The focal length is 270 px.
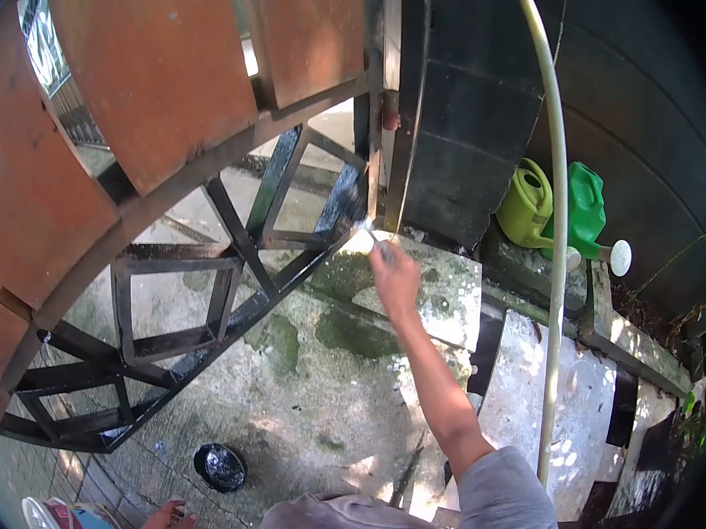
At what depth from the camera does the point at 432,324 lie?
1.918ft

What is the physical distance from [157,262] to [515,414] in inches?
33.61

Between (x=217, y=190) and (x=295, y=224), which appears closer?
(x=217, y=190)

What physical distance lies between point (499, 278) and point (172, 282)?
1011 millimetres

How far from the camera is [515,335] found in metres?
0.70

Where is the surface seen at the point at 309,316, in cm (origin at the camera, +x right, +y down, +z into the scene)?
(-9.9, 12.0, 61.6)

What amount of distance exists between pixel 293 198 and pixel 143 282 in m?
0.60

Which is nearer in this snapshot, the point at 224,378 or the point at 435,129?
the point at 435,129

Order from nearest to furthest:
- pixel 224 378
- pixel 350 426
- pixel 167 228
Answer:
pixel 350 426 → pixel 224 378 → pixel 167 228

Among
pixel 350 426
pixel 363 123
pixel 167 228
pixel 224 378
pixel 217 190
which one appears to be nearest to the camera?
pixel 217 190

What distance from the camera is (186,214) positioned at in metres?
0.77

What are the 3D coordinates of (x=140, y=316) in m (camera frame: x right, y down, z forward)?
(-0.699, 0.177, 0.686)

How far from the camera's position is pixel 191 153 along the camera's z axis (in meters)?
0.20

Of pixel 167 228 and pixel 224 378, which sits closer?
pixel 224 378

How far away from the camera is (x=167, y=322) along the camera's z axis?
66.3cm

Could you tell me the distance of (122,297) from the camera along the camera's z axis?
221 millimetres

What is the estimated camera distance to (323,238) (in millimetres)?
526

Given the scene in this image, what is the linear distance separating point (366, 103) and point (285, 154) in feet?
0.55

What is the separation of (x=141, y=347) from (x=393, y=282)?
0.41m

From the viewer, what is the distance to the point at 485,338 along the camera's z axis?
97.3 centimetres

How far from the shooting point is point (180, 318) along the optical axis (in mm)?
660

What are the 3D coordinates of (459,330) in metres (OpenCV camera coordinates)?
(0.245, 0.150, 0.576)

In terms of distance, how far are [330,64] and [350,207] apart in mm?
276
